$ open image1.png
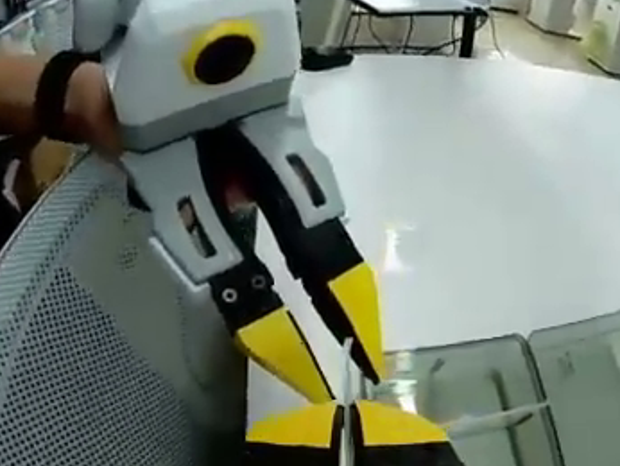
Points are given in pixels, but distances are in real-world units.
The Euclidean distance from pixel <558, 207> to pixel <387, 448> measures 40.9 centimeters.
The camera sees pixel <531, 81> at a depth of 62.5 centimeters.
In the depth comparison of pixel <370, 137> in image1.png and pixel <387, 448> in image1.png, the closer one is pixel <387, 448> in image1.png.
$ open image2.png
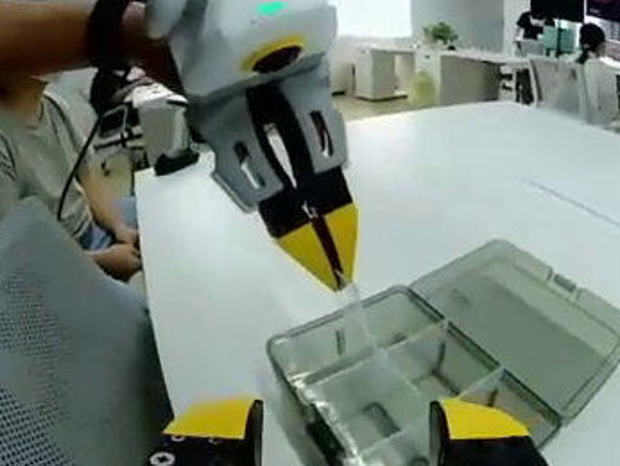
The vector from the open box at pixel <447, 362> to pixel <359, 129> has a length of 69.7 centimeters.
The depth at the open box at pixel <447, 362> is 25.0 centimeters.
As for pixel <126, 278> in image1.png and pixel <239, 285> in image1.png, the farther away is pixel <126, 278> in image1.png.
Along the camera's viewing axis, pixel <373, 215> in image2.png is 48.7 centimeters out.
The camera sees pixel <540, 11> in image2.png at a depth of 301.1 centimeters.
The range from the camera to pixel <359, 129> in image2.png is 86.0 centimeters.
